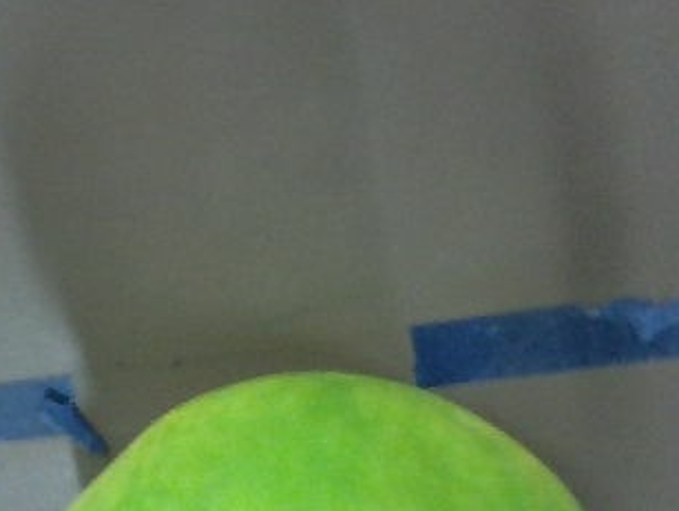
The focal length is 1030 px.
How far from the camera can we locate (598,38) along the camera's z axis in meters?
0.129

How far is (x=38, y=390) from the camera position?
151mm

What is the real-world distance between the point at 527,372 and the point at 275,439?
0.040 m

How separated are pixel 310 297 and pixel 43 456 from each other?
51mm

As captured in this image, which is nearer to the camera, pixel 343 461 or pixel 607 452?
pixel 343 461

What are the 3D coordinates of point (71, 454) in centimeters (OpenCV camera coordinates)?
(-4.1, 3.1, 15.5)

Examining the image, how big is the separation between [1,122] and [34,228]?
16 mm

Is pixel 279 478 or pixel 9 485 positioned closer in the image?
pixel 279 478

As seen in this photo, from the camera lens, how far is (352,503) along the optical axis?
4.62 inches

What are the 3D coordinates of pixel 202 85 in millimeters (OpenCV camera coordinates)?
(-18, -22, 133)

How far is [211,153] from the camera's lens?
13.7 cm

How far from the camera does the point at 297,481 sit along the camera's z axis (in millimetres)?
119

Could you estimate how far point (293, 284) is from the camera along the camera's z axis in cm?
14.3

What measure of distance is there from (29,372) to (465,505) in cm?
6.8

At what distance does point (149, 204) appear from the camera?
0.140 metres

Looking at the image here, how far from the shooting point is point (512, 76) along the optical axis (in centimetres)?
13.1

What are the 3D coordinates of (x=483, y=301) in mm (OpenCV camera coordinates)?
(19, 6, 142)

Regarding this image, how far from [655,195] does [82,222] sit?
76 millimetres

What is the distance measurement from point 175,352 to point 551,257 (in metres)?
0.054

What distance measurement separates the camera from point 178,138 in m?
0.136

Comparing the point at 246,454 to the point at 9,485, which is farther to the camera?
the point at 9,485
